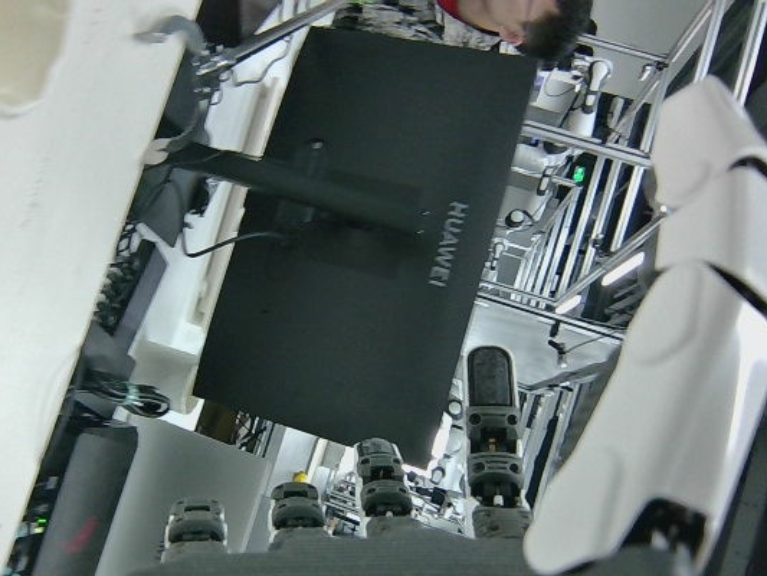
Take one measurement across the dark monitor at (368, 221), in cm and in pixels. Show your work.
Actual size ~ 52.9 cm
Endpoints: (309, 431), (420, 42)
Apparent size = sqrt((420 - 309)**2 + (431 - 42)**2) = 405 px
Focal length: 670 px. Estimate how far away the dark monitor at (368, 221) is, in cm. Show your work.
Distance = focal length * actual size / apparent size = 670 * 52.9 / 405 = 87.5 cm
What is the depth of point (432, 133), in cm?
84.6
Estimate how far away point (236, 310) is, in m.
0.889
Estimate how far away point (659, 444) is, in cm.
8.5
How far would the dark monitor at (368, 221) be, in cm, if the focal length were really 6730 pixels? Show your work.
Distance = focal length * actual size / apparent size = 6730 * 52.9 / 405 = 879.1 cm
